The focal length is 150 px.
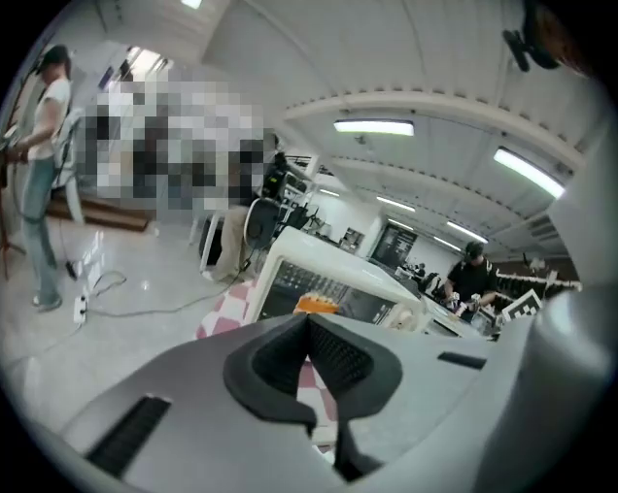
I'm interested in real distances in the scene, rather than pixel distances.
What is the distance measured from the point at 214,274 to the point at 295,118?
10.786 feet

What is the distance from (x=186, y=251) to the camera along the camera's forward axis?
1.58m

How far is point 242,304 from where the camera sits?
434mm

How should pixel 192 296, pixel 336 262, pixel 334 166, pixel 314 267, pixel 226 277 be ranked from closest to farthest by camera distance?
pixel 314 267 → pixel 336 262 → pixel 192 296 → pixel 226 277 → pixel 334 166

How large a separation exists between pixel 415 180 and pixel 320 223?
2.77 metres

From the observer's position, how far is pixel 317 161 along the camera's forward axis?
3515 millimetres

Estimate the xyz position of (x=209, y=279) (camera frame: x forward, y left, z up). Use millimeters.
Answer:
(1408, 1098, -378)

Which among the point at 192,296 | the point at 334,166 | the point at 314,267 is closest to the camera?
the point at 314,267

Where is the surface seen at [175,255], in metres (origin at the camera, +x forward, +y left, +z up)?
(1.407, 1.631, -0.124)

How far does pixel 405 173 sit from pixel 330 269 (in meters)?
3.56

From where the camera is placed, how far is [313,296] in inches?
14.88

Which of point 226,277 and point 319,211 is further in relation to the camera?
point 319,211

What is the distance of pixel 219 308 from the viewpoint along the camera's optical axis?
370mm

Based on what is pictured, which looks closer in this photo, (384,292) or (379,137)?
(384,292)

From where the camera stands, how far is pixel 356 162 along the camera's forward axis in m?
3.36

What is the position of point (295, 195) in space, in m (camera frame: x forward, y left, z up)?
(3.253, 0.302, 1.184)

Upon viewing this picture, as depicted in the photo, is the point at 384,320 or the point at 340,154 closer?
the point at 384,320

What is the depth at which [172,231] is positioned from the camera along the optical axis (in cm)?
178.3

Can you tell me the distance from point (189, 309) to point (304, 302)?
47.49 inches

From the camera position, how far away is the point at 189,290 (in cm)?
112.7

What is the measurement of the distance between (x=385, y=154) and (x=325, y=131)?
4.498ft

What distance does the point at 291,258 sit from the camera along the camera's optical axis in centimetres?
28.0

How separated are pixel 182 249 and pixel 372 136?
140.39 inches
